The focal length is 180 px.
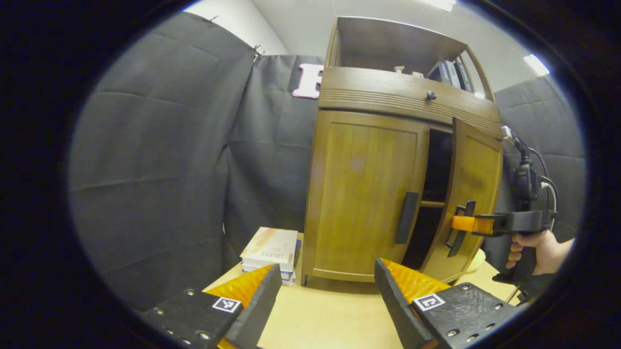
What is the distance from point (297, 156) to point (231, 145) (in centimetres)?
48.7

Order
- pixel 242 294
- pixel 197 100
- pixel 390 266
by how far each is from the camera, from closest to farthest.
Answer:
pixel 242 294
pixel 390 266
pixel 197 100

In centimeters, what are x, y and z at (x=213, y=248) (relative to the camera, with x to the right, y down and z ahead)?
(-64.9, 54.0, 92.6)

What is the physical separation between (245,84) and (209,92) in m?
0.352

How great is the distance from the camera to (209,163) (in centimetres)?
92.4

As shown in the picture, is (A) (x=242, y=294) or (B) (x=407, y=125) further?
(B) (x=407, y=125)

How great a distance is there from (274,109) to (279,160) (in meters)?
0.385

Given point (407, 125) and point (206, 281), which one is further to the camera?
point (206, 281)

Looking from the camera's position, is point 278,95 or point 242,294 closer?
point 242,294

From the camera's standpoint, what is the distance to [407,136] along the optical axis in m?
0.378

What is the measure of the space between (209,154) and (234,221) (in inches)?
21.88

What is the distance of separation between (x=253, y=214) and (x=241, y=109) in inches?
32.41

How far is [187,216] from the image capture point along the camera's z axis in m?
0.765

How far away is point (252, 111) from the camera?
1.070 m

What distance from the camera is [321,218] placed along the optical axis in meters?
0.442

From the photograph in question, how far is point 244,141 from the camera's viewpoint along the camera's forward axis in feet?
3.573

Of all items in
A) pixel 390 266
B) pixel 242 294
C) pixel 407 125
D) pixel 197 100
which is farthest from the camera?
pixel 197 100

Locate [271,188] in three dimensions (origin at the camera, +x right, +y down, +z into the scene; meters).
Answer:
(-0.250, 0.097, 1.085)

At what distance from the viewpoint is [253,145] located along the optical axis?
3.553 feet

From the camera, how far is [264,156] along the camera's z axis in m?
1.078

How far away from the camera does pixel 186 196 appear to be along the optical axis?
0.769m

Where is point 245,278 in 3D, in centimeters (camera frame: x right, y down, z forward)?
(-5.0, 8.6, 10.1)

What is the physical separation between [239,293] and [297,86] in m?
1.206
